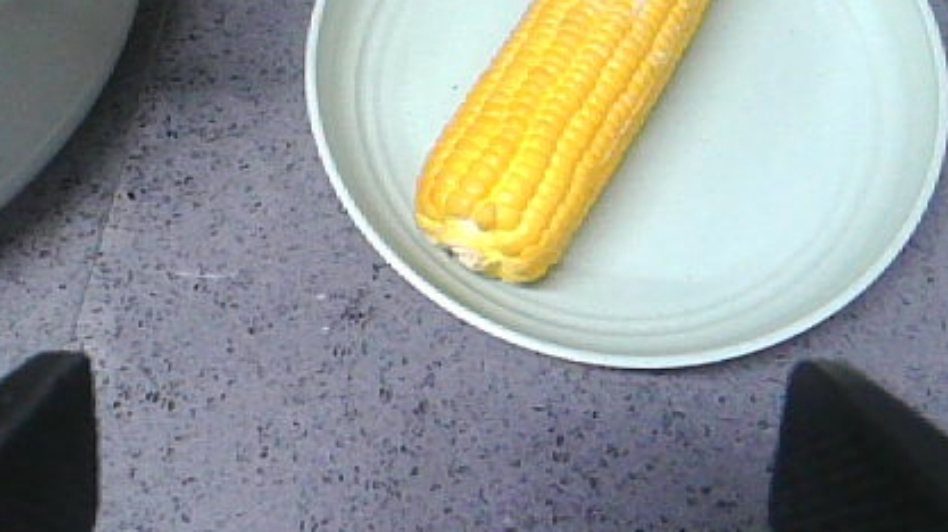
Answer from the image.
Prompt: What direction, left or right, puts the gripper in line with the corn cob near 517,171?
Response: right

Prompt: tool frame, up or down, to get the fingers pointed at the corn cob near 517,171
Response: down

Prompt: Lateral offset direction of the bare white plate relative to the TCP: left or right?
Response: right

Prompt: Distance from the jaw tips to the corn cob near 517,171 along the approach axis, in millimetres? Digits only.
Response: 184

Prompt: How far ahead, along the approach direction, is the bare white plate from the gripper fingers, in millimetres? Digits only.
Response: 223

